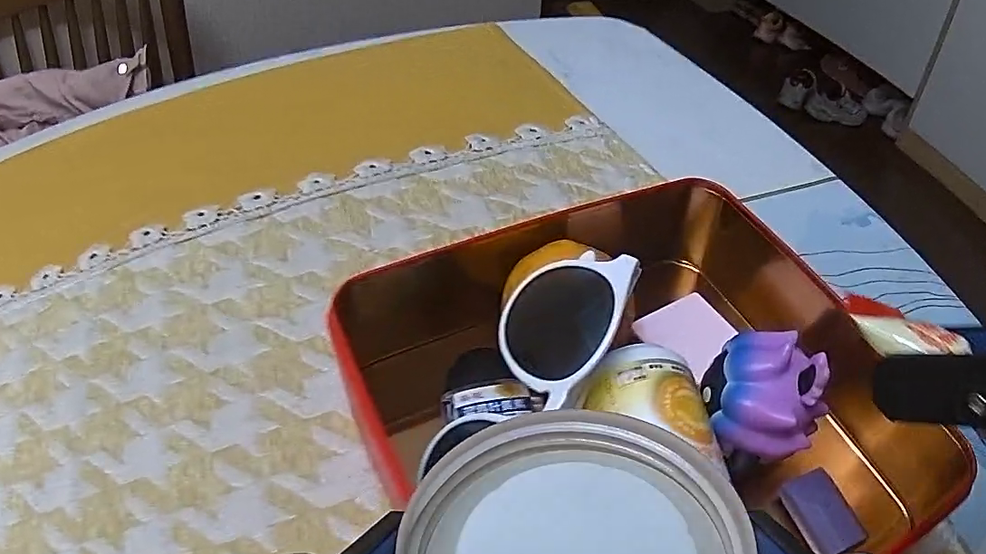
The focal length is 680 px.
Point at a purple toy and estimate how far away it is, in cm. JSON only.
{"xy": [767, 390], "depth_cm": 24.0}
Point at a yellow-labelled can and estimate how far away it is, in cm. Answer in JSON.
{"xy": [661, 395], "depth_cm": 23.6}
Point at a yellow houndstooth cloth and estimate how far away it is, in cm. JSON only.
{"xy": [85, 412], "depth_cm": 25.9}
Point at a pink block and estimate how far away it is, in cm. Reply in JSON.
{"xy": [686, 327], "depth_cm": 30.5}
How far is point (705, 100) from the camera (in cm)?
48.4
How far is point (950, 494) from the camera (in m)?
0.215
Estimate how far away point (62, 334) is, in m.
0.283
